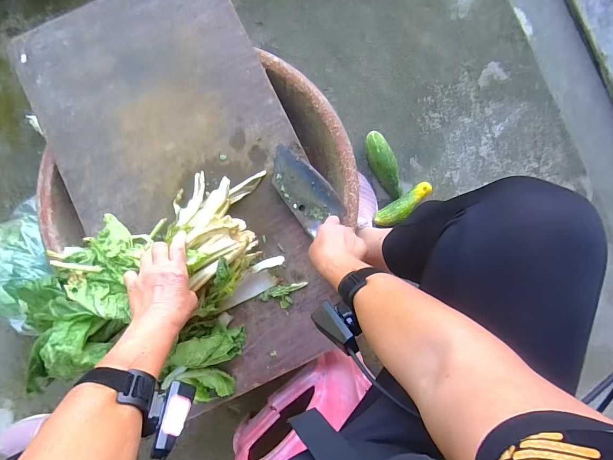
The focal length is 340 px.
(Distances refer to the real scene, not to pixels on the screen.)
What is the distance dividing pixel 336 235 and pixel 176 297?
9.54 inches

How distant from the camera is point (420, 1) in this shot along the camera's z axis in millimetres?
867

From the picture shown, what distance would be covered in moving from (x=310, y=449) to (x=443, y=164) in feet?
2.322

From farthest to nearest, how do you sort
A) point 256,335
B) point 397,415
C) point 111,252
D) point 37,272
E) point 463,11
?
point 463,11 → point 37,272 → point 256,335 → point 111,252 → point 397,415

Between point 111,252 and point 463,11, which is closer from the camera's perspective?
point 111,252

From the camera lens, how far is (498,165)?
2.658ft

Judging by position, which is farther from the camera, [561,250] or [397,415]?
[397,415]

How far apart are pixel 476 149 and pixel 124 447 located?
857 millimetres

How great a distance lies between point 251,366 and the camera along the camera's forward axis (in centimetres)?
62.0

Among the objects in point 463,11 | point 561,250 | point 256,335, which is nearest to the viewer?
point 561,250

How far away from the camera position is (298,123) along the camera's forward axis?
0.779 metres

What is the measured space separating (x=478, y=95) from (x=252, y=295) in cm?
71.0

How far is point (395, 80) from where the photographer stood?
84.0 cm

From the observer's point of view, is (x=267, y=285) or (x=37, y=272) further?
(x=37, y=272)

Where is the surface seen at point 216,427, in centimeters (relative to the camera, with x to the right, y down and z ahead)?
(-19.9, 44.4, 76.7)

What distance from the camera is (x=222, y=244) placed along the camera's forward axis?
559 mm

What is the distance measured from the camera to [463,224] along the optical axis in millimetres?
357

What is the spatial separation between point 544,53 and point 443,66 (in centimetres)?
25.6

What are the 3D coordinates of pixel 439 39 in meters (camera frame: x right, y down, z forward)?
(0.329, -0.465, 0.849)

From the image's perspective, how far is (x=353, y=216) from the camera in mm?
654

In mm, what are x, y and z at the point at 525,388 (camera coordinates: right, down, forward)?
(139, 101, 206)

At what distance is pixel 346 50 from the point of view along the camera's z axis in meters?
0.855

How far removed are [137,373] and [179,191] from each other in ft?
1.244
